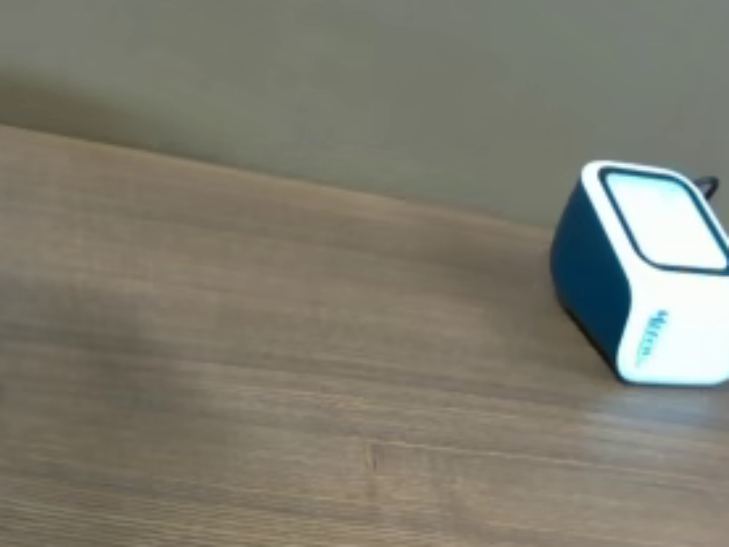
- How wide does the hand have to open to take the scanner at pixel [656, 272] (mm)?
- Around 100 millimeters
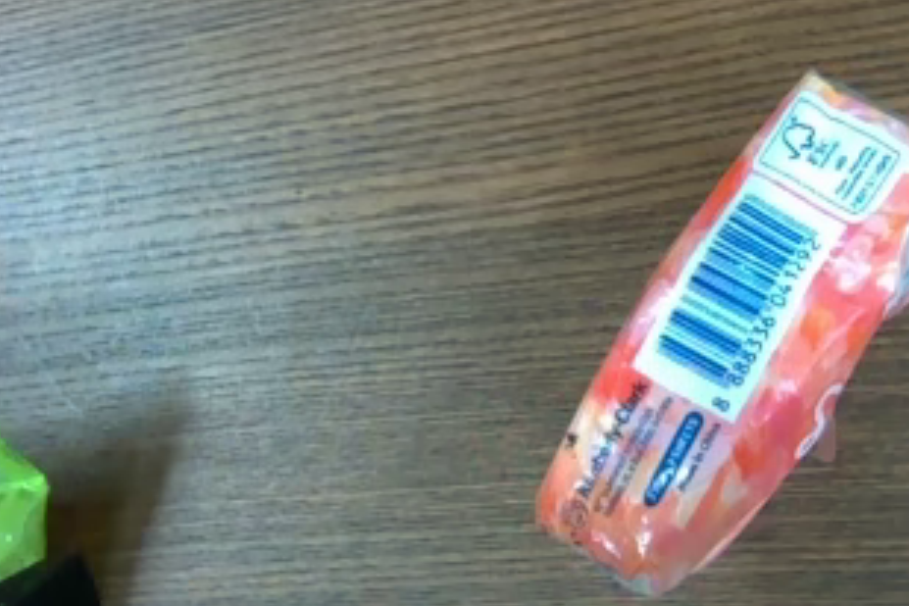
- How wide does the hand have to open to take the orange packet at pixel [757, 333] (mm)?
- Around 31 millimeters
